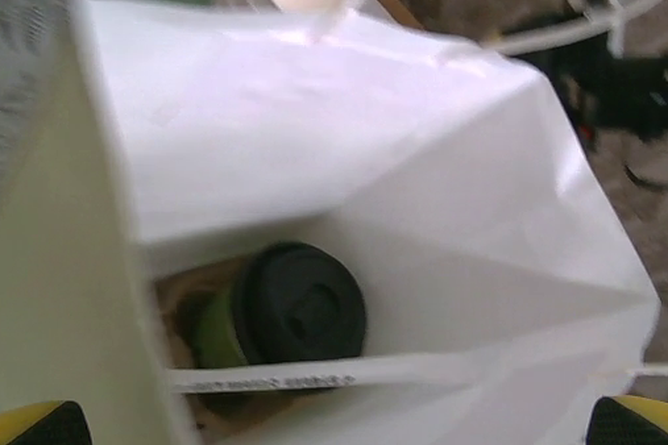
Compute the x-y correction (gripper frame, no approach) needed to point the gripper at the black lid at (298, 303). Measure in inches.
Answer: left 0.7 inches and down 3.3 inches
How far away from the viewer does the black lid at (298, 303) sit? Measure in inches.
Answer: roughly 10.9 inches
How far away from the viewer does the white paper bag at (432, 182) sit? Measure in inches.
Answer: roughly 10.8 inches
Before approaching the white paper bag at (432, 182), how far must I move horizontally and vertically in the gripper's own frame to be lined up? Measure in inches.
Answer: right 2.1 inches and down 0.9 inches
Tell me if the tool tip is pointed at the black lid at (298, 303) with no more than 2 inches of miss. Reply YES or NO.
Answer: NO
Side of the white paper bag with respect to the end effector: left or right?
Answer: right
